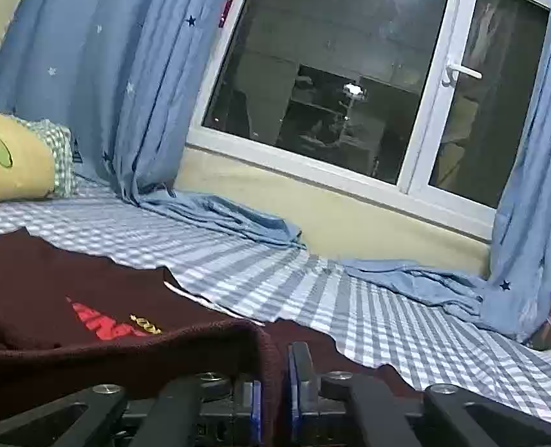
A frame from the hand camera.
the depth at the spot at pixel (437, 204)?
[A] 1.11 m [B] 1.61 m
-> [B] 1.61 m
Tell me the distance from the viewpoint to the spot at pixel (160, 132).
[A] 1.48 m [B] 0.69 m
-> [A] 1.48 m
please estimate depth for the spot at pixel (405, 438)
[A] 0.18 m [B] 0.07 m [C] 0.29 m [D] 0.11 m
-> [B] 0.07 m
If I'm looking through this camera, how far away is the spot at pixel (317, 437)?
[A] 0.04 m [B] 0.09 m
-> [B] 0.09 m
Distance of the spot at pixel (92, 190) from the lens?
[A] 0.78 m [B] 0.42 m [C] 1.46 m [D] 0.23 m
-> [C] 1.46 m
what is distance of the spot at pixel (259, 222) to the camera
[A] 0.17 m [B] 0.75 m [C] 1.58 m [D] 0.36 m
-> [C] 1.58 m
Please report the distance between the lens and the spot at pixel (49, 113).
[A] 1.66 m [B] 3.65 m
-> [A] 1.66 m
